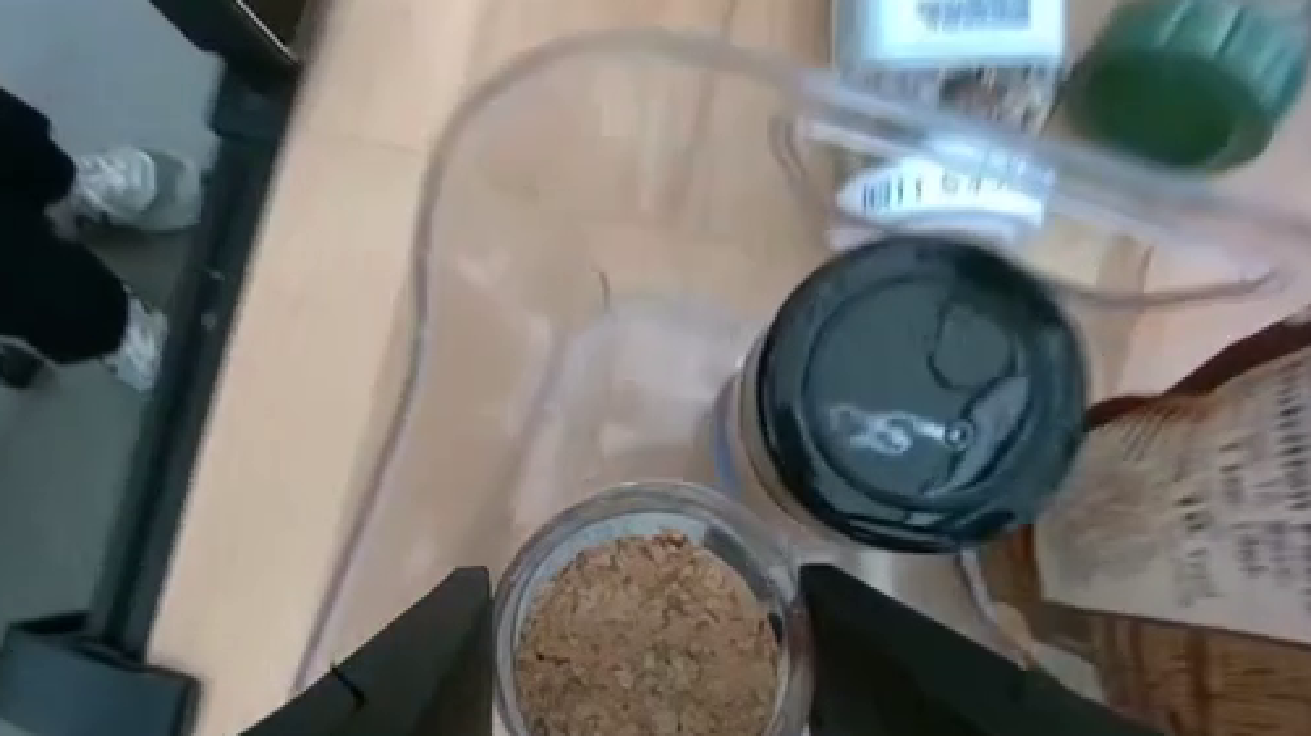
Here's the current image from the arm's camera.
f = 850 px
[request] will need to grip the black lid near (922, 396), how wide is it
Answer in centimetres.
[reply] Roughly 4.3 cm
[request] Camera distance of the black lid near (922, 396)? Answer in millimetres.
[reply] Roughly 112 mm
